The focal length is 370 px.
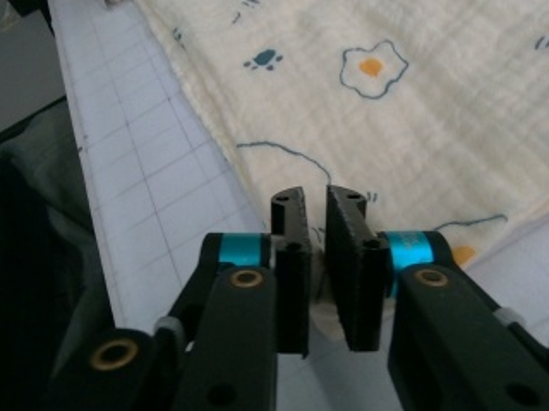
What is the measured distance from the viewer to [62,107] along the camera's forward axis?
0.326 meters

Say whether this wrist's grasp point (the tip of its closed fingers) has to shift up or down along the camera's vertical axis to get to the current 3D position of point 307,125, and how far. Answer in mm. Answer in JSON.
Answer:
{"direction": "up", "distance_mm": 40}

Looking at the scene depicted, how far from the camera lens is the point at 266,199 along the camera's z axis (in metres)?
0.135

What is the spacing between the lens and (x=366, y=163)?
13.1 centimetres

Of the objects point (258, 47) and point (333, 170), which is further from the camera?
point (258, 47)

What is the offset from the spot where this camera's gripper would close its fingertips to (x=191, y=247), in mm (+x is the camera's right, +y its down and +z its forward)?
(-40, 7, 25)

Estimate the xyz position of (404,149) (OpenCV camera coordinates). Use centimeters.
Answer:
(4.6, -2.0, 13.1)

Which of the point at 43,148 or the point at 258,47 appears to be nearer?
the point at 258,47

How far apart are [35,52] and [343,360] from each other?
203.5cm

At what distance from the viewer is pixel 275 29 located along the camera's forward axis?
18.4cm

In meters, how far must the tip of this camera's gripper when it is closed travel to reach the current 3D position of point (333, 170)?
0.032

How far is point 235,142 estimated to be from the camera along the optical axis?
154 mm

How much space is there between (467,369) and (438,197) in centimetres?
8.1

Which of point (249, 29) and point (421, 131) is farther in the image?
point (249, 29)

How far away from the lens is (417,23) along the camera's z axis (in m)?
0.157

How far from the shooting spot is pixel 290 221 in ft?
0.287

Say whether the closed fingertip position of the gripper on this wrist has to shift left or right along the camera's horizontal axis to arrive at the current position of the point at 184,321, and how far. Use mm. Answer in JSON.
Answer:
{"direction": "left", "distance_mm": 26}

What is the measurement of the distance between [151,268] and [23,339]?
5.72 inches

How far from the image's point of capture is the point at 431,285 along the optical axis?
0.213ft

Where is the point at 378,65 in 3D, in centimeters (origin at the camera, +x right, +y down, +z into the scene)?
(4.3, -5.7, 15.2)

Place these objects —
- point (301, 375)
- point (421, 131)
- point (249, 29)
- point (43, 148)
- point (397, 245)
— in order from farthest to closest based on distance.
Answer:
point (43, 148), point (249, 29), point (421, 131), point (301, 375), point (397, 245)

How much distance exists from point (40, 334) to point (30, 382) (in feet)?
0.092

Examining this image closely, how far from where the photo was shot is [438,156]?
0.127 metres

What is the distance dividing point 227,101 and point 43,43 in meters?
1.942

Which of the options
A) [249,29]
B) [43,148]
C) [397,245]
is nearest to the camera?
[397,245]

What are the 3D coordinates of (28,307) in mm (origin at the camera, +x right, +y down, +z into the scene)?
(-154, 64, 231)
